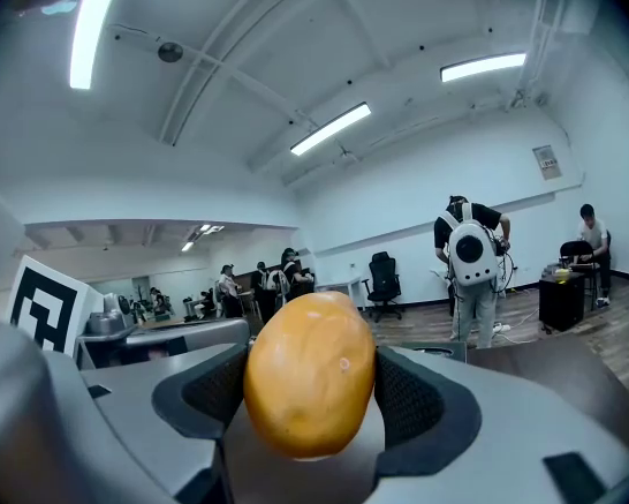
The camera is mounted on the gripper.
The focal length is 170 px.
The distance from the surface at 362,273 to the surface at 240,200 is 285 cm.
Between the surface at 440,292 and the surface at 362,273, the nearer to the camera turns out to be the surface at 440,292.
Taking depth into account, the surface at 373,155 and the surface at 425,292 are 286 cm apart.
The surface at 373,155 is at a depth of 323 cm.
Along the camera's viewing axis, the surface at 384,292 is 298 cm out.
